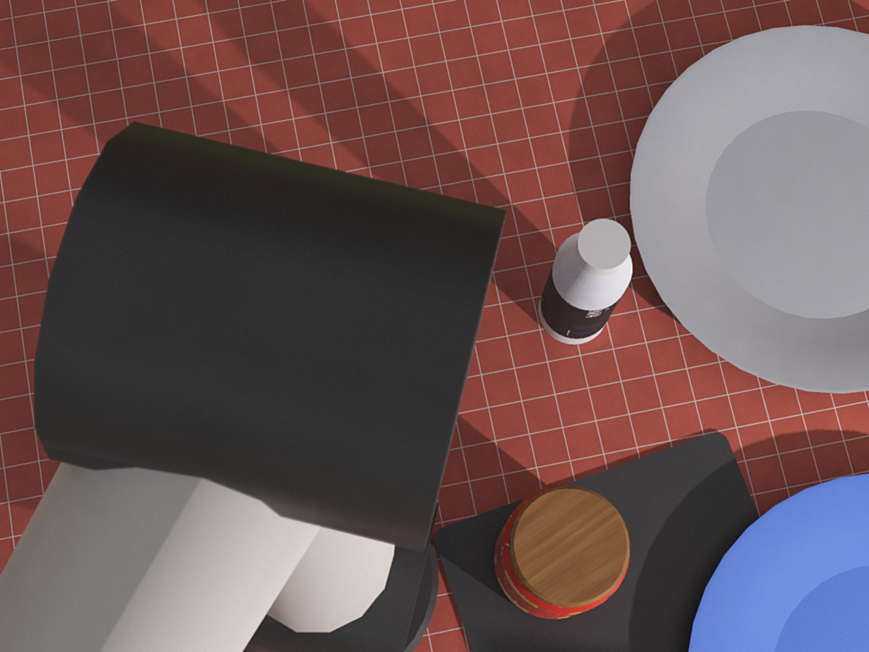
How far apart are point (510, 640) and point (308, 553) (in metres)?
0.361

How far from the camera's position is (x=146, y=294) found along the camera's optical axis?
366 mm

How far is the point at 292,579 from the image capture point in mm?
585

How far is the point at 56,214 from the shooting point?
3.032 ft

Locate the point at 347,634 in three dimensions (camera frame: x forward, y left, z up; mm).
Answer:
(730, 46, -164)

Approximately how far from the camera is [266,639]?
74.3cm

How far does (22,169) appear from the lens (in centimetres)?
93.1

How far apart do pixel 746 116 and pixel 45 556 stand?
2.172 feet

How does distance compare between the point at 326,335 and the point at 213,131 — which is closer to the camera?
the point at 326,335

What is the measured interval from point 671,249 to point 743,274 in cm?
5.3

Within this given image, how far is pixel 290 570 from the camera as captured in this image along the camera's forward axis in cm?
43.1

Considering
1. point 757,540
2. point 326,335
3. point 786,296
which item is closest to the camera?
point 326,335

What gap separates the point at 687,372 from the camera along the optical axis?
0.907 m

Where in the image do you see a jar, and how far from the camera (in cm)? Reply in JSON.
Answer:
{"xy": [562, 552], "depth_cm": 77.2}

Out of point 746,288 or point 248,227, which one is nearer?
point 248,227

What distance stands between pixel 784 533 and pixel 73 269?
60.7 cm

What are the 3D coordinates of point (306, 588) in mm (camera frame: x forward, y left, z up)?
(606, 56, -116)

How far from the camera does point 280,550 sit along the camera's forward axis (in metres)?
0.412
